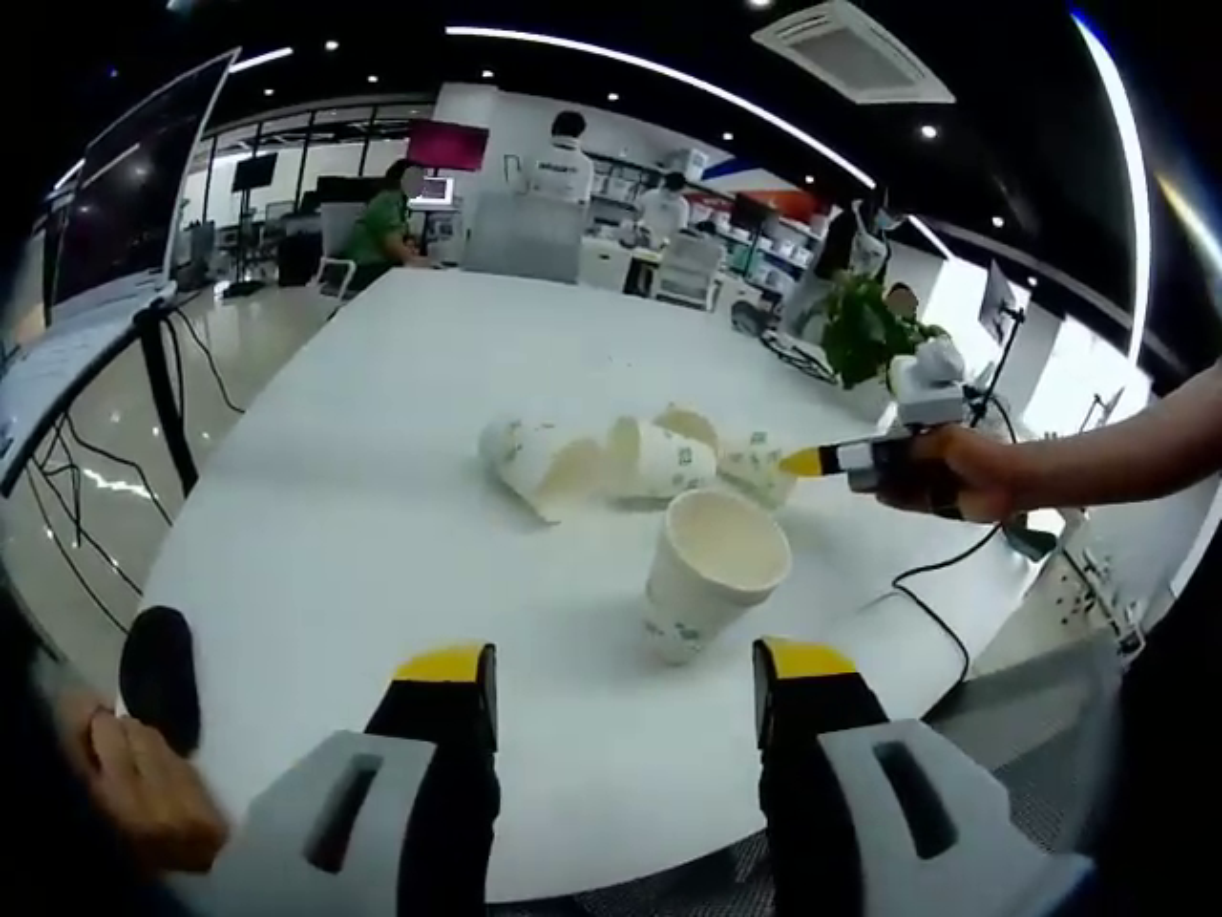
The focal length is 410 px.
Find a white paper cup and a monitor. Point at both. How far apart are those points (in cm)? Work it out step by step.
White paper cup: pixel (722, 554), depth ≈ 22.9 cm
Monitor: pixel (440, 144), depth ≈ 182.4 cm
Offset in the image plane ≈ 243.1 cm
Depth offset = 182.4 − 22.9 = 159.5 cm
Straight-line distance = √(offset in the image plane² + depth offset²) = √(243.1² + 159.5²) = 290.8 cm
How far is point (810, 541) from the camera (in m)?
0.380
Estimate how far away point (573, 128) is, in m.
1.711
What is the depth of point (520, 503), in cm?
32.5
